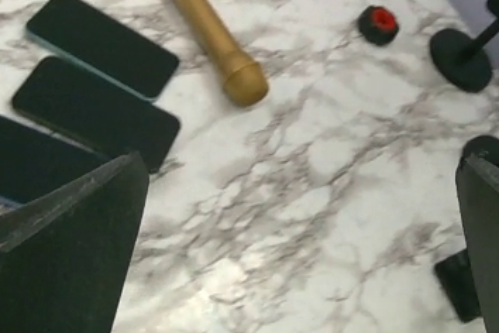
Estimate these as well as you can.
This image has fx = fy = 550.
A sideways reach starts at the dark phone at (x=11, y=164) and ends at the wooden handle. Which image direction is that, left or right? Answer in JSON.
Answer:
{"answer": "right"}
If the image gets a direction arrow showing which way the wooden handle must move to reach the gripper, does it point left or right? Answer in JSON.
Answer:
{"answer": "right"}
Which half of the photo, left or right, would you crop off to get rid of the dark phone? Answer in JSON.
Answer:
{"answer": "left"}
Taking the top-left corner as the origin, which would have the minimum y pixel coordinate, the wooden handle or the dark phone? Answer in JSON.
Answer:
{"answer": "the wooden handle"}
Scanning this photo from bottom to top, which of the wooden handle or the dark phone do you reach last? Answer in JSON.
Answer:
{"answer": "the wooden handle"}
